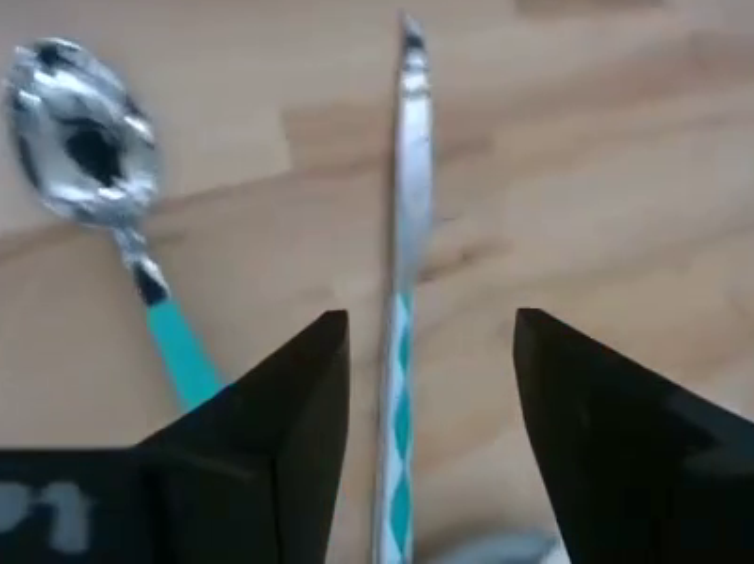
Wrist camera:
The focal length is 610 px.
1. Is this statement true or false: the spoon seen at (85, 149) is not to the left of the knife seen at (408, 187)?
false
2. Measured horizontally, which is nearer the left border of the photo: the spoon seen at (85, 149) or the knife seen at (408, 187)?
the spoon
